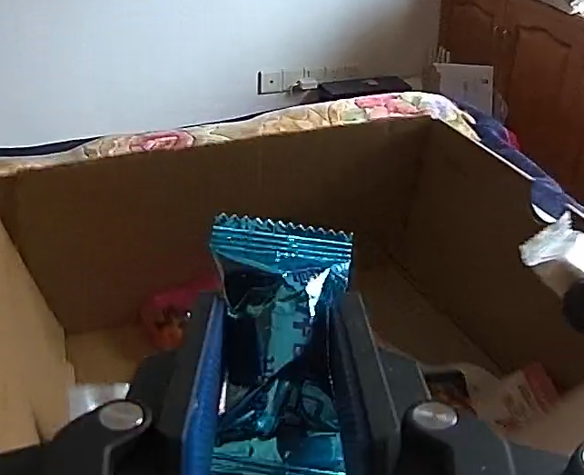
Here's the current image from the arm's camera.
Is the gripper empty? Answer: No, it isn't.
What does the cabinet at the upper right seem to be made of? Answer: It seems to be made of wood.
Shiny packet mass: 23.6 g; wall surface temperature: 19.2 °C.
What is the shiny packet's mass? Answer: The shiny packet's mass is 23.6 g.
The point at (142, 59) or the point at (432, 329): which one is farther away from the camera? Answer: The point at (142, 59) is deeper.
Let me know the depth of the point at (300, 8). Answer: Approximately 1.85 meters.
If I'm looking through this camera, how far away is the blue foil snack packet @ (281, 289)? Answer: The blue foil snack packet @ (281, 289) sits about 0.12 meters away.
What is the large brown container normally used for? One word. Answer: Storage
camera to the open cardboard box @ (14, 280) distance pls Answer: It's 0.28 meters away.
